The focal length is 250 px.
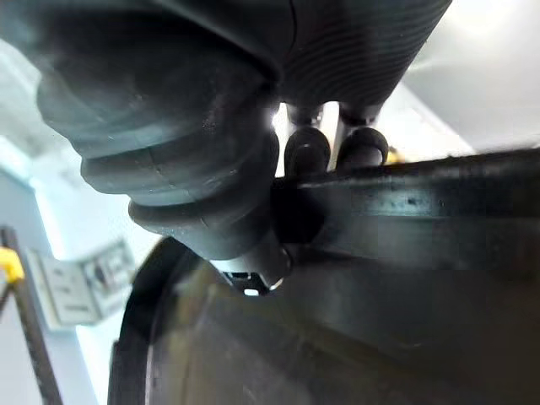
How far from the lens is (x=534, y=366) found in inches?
2.61

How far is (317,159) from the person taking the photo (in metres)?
0.121

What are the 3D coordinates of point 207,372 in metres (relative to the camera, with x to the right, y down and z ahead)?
(-0.032, 0.091, 0.145)

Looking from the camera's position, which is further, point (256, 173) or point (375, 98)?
point (375, 98)

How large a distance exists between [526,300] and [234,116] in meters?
0.090

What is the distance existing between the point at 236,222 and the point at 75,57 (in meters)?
0.048

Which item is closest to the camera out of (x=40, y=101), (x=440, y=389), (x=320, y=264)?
(x=40, y=101)

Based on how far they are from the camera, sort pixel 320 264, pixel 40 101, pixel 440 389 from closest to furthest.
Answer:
pixel 40 101 → pixel 440 389 → pixel 320 264

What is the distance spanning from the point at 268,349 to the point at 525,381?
0.090m

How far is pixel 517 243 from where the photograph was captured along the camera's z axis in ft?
0.207

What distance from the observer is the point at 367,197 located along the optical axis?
3.18 inches

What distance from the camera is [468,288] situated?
7.6cm

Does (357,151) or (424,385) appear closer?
(424,385)

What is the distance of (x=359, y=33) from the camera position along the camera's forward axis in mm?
70

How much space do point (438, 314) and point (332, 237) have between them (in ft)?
0.134

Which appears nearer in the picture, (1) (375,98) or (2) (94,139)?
(2) (94,139)

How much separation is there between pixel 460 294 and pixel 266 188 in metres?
0.067

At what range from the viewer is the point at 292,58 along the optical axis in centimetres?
7.4

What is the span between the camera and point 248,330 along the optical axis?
5.19 inches

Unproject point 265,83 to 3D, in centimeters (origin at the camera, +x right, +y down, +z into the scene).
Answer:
(0.0, -3.1, 6.0)

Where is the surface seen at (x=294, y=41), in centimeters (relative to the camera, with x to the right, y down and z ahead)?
(0.7, -4.1, 6.0)

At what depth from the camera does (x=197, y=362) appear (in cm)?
15.1

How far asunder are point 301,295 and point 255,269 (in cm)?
3.3
